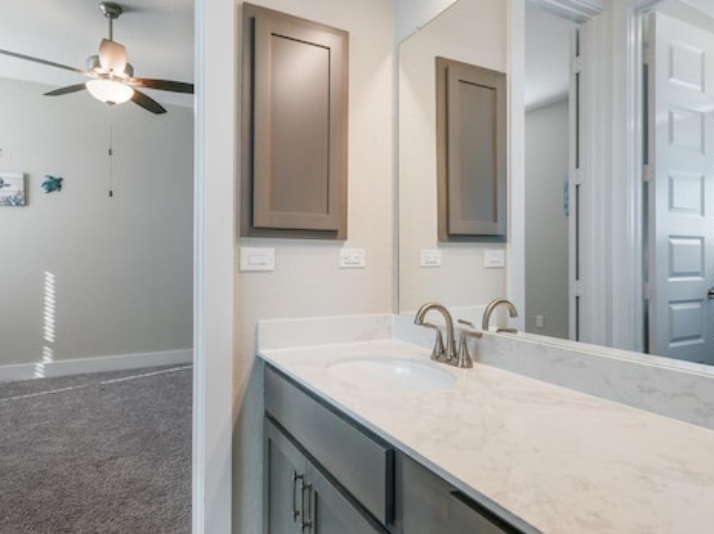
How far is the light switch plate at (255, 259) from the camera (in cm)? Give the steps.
Edges: (239, 259), (275, 259)
Actual size: about 13.3 cm
Size in the image = 275 - 239 = 36 px
Focal length: about 430 px
Distance = focal length * actual size / size in the image = 430 * 13.3 / 36 = 158.9 cm
